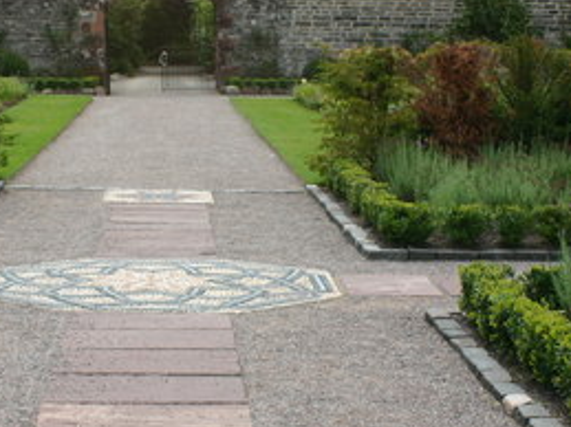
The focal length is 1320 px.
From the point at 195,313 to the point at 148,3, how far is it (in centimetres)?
3296

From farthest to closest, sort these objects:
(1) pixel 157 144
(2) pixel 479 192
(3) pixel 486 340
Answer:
1. (1) pixel 157 144
2. (2) pixel 479 192
3. (3) pixel 486 340

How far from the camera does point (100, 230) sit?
34.6ft

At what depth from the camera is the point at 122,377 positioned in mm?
6219

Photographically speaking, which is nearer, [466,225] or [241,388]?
[241,388]

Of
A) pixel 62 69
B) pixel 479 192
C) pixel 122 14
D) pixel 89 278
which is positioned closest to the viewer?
pixel 89 278

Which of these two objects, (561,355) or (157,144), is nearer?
(561,355)

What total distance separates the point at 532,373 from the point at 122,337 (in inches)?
83.0

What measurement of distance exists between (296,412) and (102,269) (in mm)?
3366

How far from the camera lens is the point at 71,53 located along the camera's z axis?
27613 mm

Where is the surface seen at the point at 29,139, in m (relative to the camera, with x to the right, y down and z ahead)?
(-3.26, -0.95, 16.64)

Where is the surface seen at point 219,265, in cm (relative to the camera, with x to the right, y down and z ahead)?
(-46, 36, 919)

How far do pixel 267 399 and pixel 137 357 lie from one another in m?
0.88

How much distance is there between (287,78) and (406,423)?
22686 millimetres

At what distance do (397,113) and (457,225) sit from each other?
3.10 m

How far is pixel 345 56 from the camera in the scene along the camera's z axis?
42.4ft

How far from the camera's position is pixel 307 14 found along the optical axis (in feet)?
92.7

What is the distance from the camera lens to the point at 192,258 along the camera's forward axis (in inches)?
371

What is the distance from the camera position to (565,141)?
13080 millimetres

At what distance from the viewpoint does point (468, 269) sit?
25.3ft

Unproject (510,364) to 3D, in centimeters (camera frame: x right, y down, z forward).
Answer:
(110, 74, 664)

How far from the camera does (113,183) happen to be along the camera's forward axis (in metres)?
13.3

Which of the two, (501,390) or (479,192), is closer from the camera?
(501,390)
